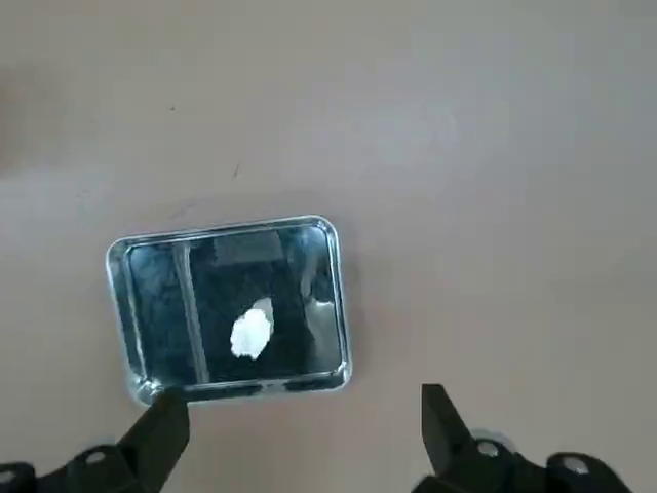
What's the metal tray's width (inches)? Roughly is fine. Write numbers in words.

eleven inches

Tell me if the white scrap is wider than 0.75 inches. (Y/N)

Y

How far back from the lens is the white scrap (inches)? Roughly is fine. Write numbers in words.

eighteen inches

